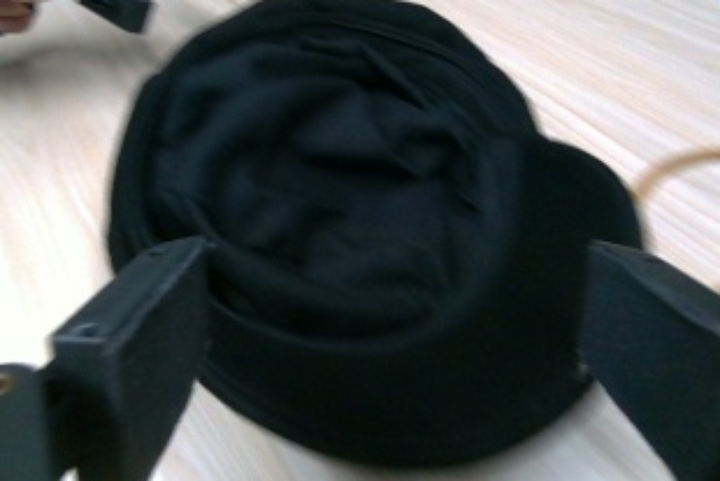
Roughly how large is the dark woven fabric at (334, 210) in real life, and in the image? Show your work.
Real size ≈ 23.5 cm
Edge pixels: (174, 60), (556, 417)
Size in pixels = √((556 − 174)² + (417 − 60)²) = 523 px
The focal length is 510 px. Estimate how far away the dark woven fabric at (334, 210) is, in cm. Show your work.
Distance = focal length × real size / size in pixels = 510 × 23.5 / 523 = 22.9 cm
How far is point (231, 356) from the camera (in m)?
0.190
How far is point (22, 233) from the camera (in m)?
0.274
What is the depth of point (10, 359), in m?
0.225
